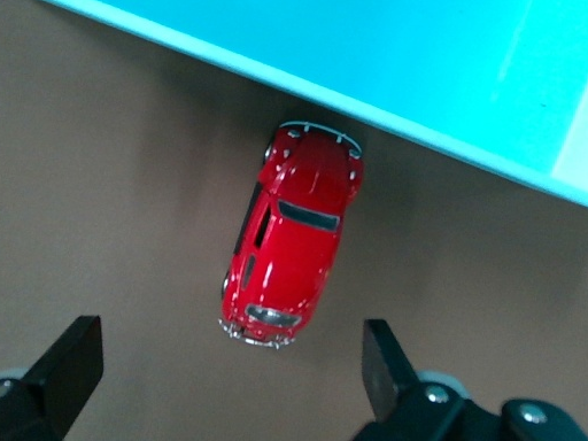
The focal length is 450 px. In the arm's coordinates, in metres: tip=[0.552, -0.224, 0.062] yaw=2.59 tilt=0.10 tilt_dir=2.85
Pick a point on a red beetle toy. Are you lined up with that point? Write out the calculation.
Red beetle toy: at (310, 177)
Going straight down, the gripper lands at: (232, 280)
Error right in the image ≈ 0.039 m
Error up in the image ≈ 0.050 m
Image right, in the arm's axes = (cos(yaw), sin(yaw)) = (cos(2.59), sin(2.59)) = (-0.852, 0.524)
Image up, in the arm's axes = (-sin(yaw), cos(yaw)) = (-0.524, -0.852)
Move = error right × image right + error up × image up = 0.039 × (-0.852, 0.524) + 0.050 × (-0.524, -0.852) = (-0.059, -0.022) m
Target = tip + move = (0.552, -0.224) + (-0.059, -0.022) = (0.493, -0.246) m
Length of the move = √((-0.059)² + (-0.022)²) = 0.063 m
Lined up (within 0.02 m)? 0.063 ≥ 0.02, so no
